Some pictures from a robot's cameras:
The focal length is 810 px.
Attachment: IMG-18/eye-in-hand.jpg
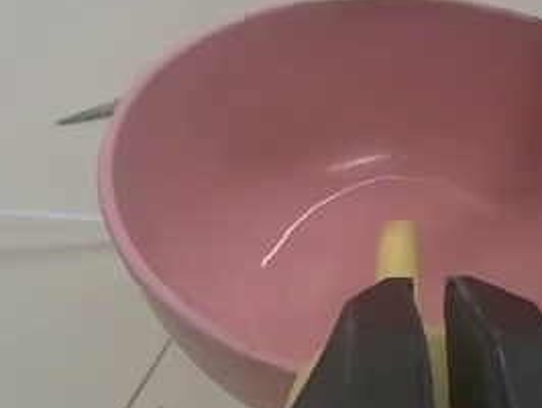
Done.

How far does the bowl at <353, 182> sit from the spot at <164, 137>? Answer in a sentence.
It comes to 2.2 inches.

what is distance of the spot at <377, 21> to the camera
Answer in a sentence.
It's 8.2 inches away.

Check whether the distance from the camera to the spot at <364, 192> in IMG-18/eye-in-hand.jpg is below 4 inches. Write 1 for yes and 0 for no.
0

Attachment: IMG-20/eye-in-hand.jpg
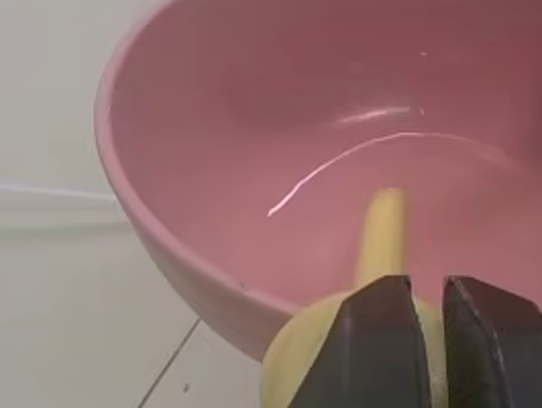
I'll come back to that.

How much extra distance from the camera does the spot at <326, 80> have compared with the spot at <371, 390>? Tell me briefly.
Just about 5.8 inches.

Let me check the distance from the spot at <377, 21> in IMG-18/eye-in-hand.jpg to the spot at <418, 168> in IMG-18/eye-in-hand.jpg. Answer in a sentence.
I get 1.6 inches.

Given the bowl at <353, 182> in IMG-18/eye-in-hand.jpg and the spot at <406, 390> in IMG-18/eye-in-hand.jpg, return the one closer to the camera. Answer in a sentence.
The spot at <406, 390> in IMG-18/eye-in-hand.jpg is closer to the camera.

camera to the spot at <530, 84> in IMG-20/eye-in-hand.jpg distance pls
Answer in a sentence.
It's roughly 8.0 inches from the lens.

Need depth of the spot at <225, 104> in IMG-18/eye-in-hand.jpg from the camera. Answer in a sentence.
I'd estimate 8.1 inches.

